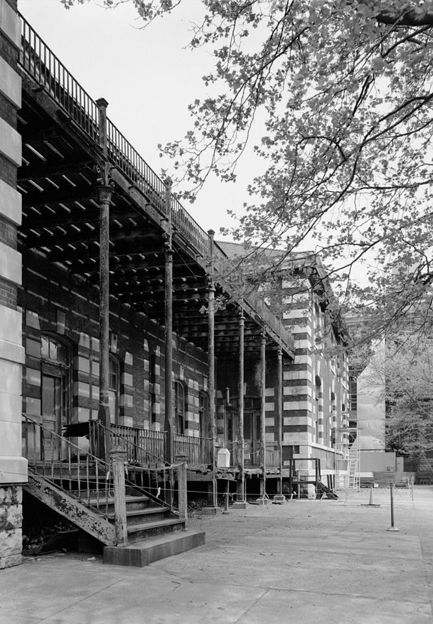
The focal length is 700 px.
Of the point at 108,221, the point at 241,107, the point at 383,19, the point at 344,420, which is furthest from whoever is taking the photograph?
the point at 344,420

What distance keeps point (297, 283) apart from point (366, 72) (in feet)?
17.4

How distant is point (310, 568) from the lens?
9625mm

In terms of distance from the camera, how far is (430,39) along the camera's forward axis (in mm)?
9430

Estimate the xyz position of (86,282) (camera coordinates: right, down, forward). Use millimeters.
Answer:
(-3457, -799, 18594)

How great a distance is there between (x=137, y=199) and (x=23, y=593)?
804 centimetres

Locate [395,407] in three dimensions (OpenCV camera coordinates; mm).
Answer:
(11480, 6137, 44688)

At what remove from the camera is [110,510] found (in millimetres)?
10734

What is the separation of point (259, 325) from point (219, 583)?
1598 centimetres

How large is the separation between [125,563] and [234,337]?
61.4 feet

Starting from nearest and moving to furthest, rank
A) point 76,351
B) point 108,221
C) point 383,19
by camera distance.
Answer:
1. point 383,19
2. point 108,221
3. point 76,351

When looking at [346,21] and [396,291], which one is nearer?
[346,21]

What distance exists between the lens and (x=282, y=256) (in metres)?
10.8

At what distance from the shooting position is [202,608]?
7031 millimetres

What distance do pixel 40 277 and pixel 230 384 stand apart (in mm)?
16628

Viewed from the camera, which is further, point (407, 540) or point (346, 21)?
point (407, 540)

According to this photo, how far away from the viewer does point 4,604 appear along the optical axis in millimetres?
7000

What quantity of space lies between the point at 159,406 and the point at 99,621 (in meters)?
17.1

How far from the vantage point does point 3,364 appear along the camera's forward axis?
938cm

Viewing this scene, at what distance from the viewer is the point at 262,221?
10922 mm

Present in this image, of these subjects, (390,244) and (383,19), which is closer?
(383,19)

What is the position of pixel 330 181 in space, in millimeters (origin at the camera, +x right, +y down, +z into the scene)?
(1954, -2233, 11953)

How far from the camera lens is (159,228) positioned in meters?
14.8
